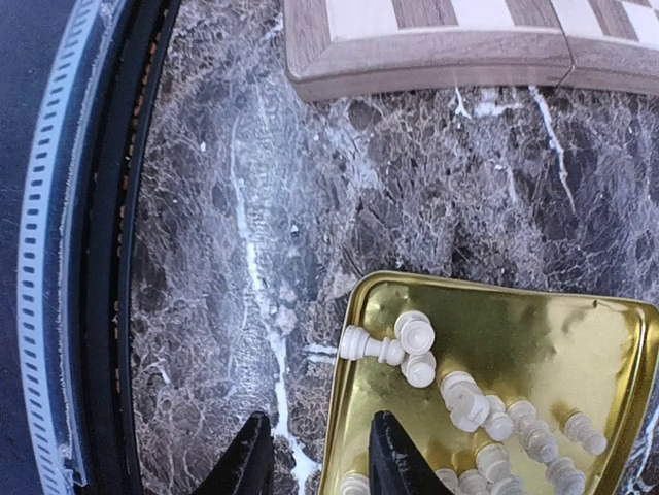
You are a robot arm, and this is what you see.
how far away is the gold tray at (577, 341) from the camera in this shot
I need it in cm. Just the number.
14.3
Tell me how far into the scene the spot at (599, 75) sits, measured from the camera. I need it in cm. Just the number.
12.9
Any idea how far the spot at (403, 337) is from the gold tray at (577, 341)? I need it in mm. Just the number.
101
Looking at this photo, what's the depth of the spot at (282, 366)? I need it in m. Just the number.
0.171
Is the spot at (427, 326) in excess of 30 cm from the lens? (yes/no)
No.
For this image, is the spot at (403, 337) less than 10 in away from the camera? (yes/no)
Yes.
